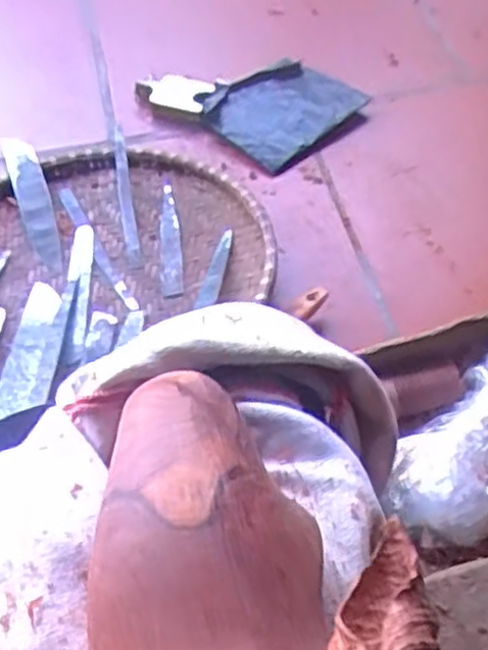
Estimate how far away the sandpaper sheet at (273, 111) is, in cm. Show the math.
Edge pixels: (197, 101), (369, 98)
True size ~ 18.3 cm
Size in the image = sqrt((369 - 197)**2 + (101 - 98)**2) = 172 px
Focal length ~ 750 px
Depth = focal length * true size / size in the image = 750 * 18.3 / 172 = 79.8 cm
